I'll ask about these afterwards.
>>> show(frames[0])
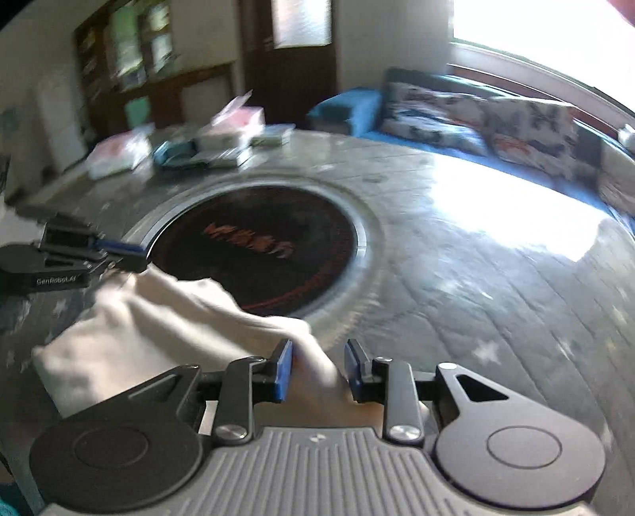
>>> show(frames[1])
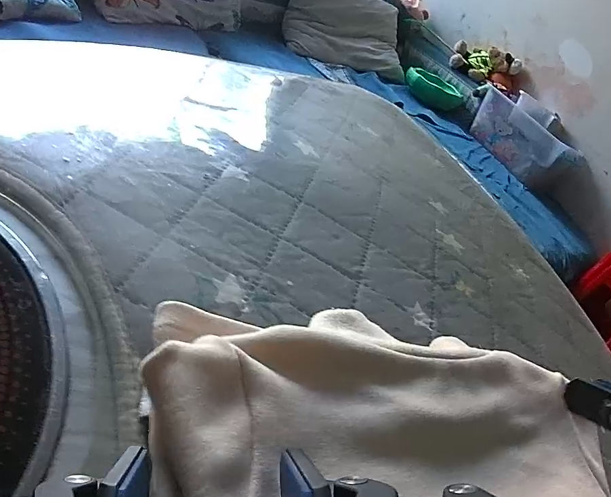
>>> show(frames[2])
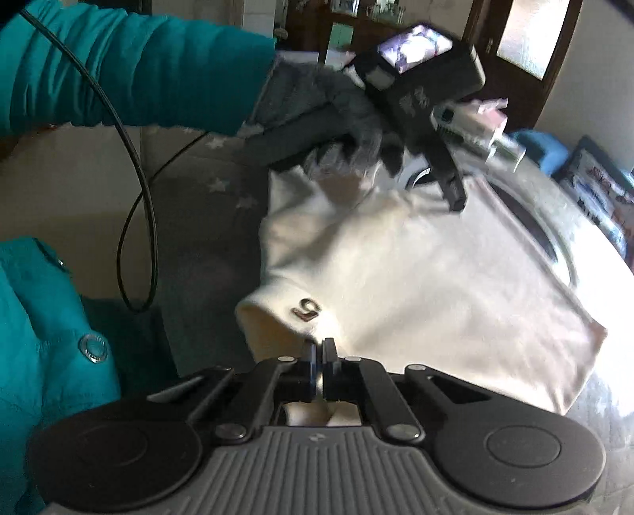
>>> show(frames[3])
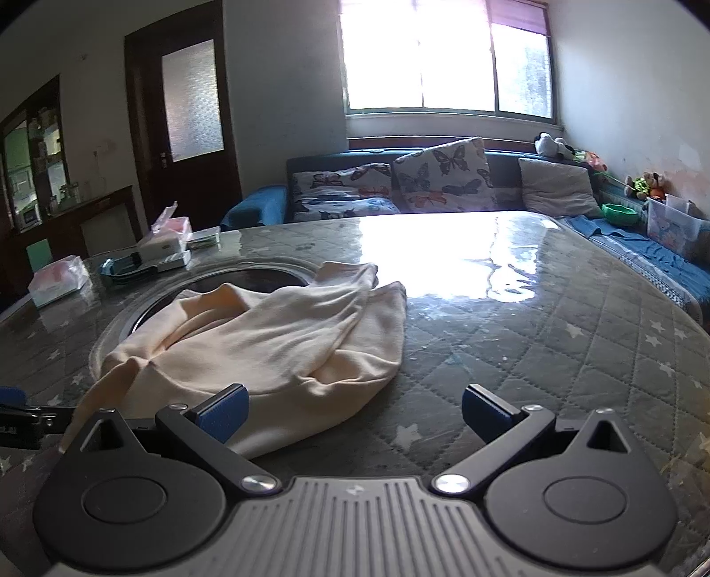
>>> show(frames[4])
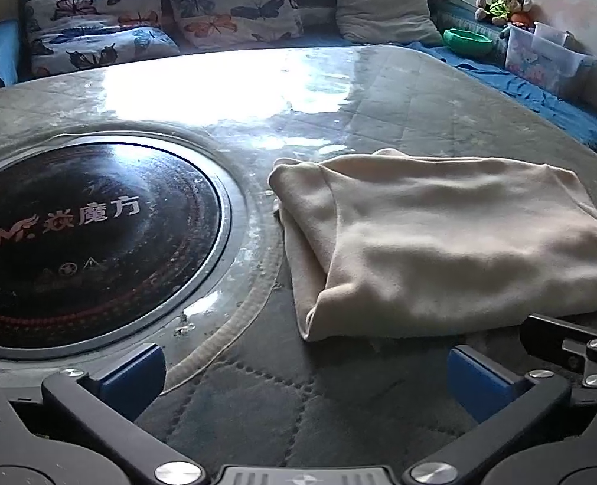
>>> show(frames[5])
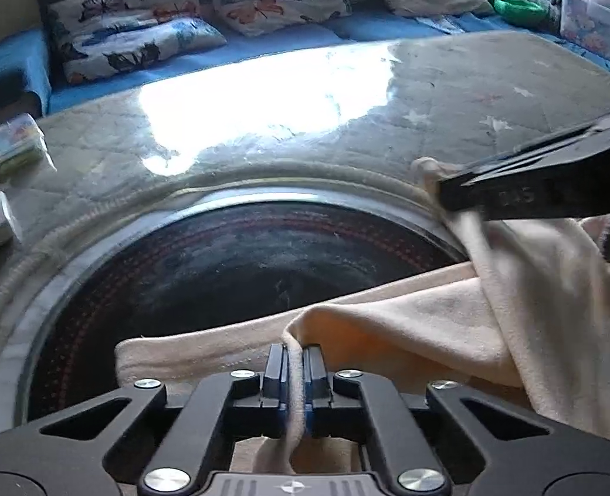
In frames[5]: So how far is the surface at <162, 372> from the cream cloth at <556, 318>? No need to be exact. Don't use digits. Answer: One hundred seventy-six millimetres.
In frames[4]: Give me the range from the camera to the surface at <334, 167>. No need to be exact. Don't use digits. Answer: Three hundred nineteen millimetres.
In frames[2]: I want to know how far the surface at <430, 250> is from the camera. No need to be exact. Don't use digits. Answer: Two hundred fifty-five millimetres.
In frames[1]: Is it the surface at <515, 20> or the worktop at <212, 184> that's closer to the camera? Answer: The worktop at <212, 184>.
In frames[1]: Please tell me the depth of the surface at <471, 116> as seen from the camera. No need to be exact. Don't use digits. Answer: Two thousand one hundred eleven millimetres.
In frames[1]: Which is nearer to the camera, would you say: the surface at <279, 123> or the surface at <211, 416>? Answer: The surface at <211, 416>.
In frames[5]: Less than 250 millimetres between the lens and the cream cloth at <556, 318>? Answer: Yes.
